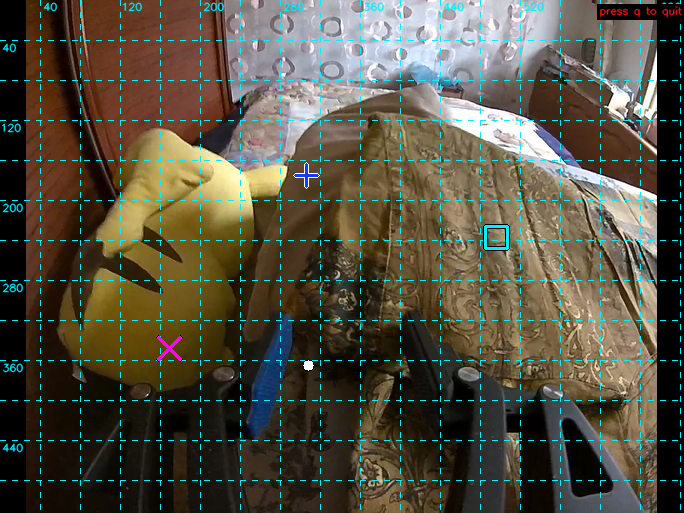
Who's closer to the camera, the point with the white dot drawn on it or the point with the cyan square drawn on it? the point with the white dot drawn on it
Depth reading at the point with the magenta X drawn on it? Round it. about 0.26 m
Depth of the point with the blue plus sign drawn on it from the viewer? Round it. about 0.19 m
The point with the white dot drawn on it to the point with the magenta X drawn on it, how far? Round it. about 0.21 m
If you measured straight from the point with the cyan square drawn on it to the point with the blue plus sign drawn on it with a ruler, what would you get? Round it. about 0.13 m
